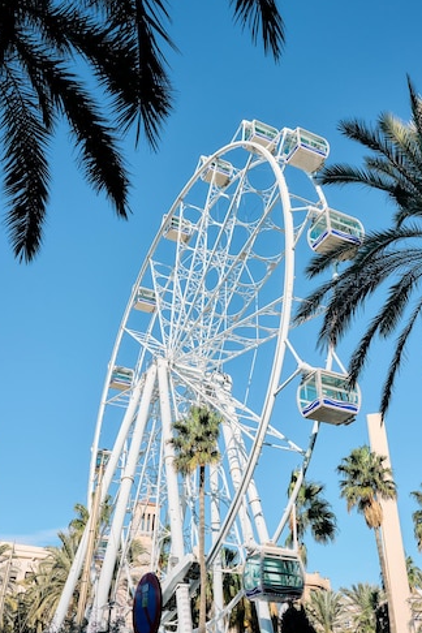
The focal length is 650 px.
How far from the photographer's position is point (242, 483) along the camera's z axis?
72.1 ft

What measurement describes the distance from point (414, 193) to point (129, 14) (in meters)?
8.05

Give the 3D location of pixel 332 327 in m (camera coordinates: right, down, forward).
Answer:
(2.69, 0.24, 14.23)

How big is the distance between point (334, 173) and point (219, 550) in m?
15.1

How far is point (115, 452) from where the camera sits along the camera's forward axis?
98.4 ft

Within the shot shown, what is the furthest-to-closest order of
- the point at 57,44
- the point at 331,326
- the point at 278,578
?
the point at 278,578 → the point at 331,326 → the point at 57,44

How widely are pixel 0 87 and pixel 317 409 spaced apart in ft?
59.9

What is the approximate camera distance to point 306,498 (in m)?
30.5

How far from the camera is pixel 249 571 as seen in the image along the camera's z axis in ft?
77.6

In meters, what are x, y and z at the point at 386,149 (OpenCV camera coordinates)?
(3.76, -3.59, 13.65)

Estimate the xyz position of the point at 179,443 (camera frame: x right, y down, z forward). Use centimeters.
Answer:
(-134, 538, 2789)

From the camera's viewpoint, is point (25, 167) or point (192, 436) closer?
point (25, 167)

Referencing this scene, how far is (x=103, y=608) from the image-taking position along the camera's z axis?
2519cm

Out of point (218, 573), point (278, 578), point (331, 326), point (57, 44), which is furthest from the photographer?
point (218, 573)

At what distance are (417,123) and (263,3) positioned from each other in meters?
8.15

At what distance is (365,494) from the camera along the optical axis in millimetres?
32831

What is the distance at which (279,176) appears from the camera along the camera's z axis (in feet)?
84.4

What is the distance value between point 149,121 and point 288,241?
17.6 metres

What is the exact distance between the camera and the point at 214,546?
77.1ft

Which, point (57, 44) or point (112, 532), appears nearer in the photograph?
point (57, 44)

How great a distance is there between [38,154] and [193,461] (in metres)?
20.9

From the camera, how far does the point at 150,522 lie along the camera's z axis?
65790mm

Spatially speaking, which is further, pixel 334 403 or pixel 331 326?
pixel 334 403
